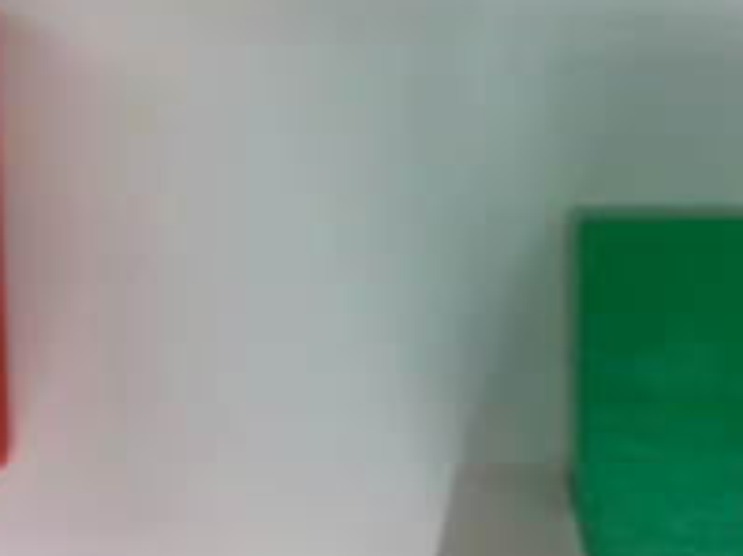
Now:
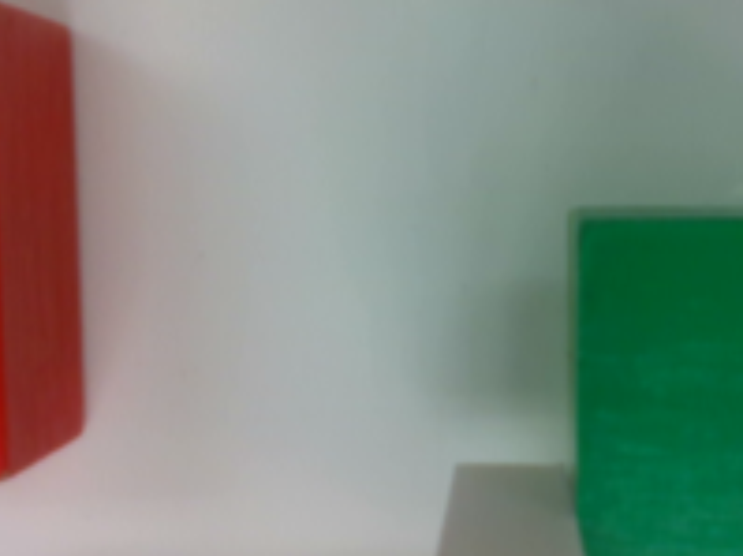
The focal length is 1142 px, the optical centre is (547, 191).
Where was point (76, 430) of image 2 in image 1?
[0, 458]
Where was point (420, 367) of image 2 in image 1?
[386, 385]
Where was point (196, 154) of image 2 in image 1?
[133, 147]
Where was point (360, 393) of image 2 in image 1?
[319, 415]
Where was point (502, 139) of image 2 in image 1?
[478, 131]
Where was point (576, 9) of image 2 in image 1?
out of view
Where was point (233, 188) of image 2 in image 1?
[176, 185]
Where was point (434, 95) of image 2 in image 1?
[403, 81]
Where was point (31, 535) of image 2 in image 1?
out of view
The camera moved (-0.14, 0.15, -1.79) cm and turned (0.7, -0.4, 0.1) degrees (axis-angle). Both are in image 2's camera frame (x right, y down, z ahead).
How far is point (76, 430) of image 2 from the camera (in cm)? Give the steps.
In image 1: (0, 458)
Lens distortion: small
Corrected for the turn = (0, 458) rotated by (-0.7, 0.4, -0.1) degrees = (9, 473)
Shift in x = 9 − 76 = -67 px
Pixels from centre = 9 − 547 = -538 px
Depth = (focal length × move right − pixels from centre × move ahead) ÷ shift = (1142 × (-0.14) − (-538) × (-1.79)) ÷ (-67) = (-159.88 − 963.02) ÷ (-67) = -1122.9 ÷ (-67) = 16.8 cm
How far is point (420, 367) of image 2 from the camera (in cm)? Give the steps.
In image 1: (386, 385)
Lens distortion: small
Corrected for the turn = (386, 385) rotated by (-0.7, 0.4, -0.1) degrees = (394, 399)
Shift in y = 399 − 367 = 32 px
Pixels from centre = 399 − 191 = 208 px
Depth = (focal length × move down − pixels from centre × move ahead) ÷ shift = (1142 × 0.15 − 208 × (-1.79)) ÷ 32 = (171.3 − (-372.32)) ÷ 32 = 543.62 ÷ 32 = 17.0 cm
